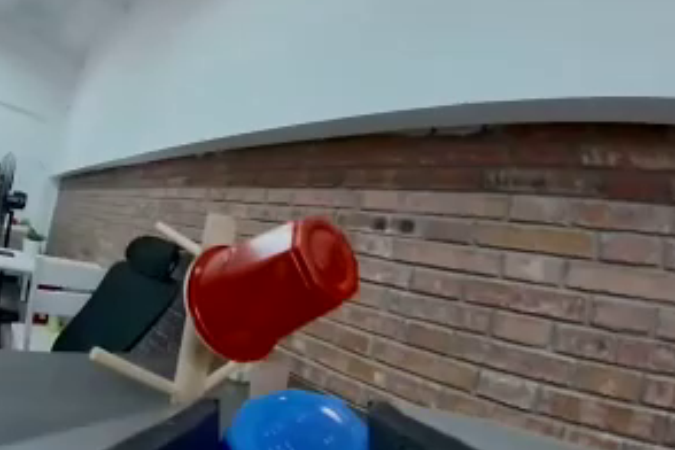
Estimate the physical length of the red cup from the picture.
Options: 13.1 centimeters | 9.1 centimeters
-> 9.1 centimeters
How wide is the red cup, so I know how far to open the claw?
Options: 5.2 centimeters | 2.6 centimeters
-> 5.2 centimeters
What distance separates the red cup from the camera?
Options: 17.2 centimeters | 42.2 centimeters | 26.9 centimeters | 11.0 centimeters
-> 17.2 centimeters
